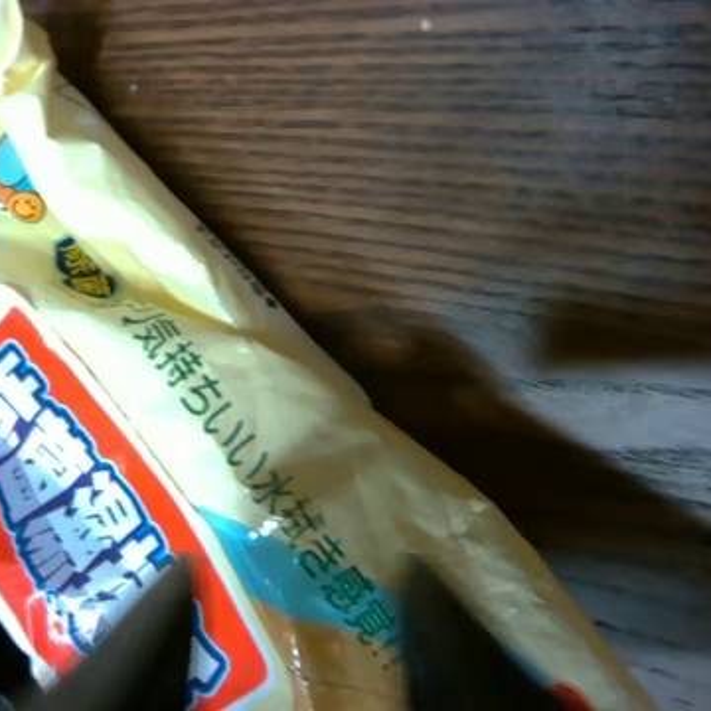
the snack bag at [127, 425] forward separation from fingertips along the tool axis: 0.9 in
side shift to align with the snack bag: left 1.1 in
